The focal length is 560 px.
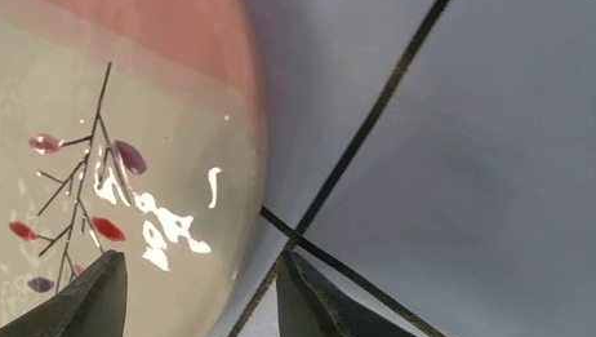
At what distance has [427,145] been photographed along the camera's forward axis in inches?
5.41

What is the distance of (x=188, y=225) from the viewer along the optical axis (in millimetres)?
160

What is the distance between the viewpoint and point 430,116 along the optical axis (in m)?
0.14

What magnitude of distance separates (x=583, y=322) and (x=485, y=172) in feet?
0.13

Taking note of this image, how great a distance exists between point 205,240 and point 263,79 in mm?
49

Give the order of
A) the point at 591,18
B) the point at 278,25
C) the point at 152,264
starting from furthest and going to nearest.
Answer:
the point at 152,264 → the point at 278,25 → the point at 591,18

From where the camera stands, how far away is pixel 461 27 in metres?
0.13

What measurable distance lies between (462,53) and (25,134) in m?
0.14

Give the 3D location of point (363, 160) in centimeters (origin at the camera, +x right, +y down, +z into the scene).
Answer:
(1.6, -0.2, 14.3)

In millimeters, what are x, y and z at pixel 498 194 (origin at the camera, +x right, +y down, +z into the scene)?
(45, 6, 134)

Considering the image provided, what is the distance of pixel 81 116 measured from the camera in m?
0.17

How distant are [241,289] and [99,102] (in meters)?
0.07

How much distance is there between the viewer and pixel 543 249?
0.13 m

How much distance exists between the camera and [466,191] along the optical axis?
13.7cm

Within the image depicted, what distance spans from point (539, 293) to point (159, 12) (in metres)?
0.12

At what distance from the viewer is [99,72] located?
0.527 feet

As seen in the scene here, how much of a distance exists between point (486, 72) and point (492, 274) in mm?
47

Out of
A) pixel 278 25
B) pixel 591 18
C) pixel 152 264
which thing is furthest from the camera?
pixel 152 264

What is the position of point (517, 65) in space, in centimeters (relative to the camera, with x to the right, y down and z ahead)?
(4.6, -2.2, 12.8)

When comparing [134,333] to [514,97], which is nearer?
[514,97]

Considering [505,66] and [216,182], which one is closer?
[505,66]

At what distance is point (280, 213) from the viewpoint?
0.15m

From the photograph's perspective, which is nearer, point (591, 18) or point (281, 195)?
point (591, 18)
